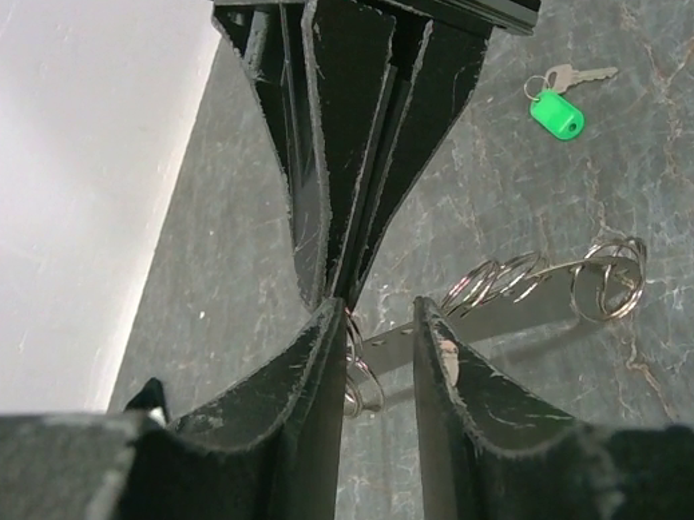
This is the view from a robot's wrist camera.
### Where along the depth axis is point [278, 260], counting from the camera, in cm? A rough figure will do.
56 cm

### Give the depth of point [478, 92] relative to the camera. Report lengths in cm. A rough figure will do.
45 cm

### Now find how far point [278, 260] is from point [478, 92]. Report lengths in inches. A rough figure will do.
9 in

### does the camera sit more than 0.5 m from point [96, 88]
yes

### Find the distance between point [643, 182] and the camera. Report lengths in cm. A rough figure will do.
33 cm

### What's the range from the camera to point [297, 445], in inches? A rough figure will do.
3 in

